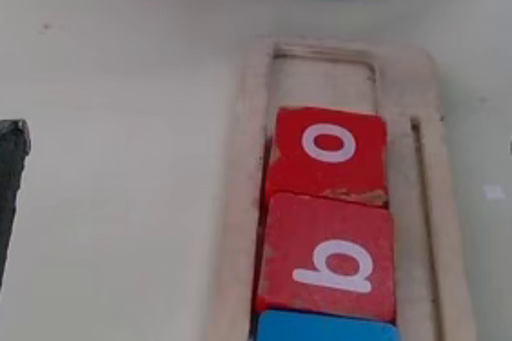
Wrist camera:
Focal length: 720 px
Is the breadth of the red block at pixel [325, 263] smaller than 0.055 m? yes
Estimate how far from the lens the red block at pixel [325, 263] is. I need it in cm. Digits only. 16.4
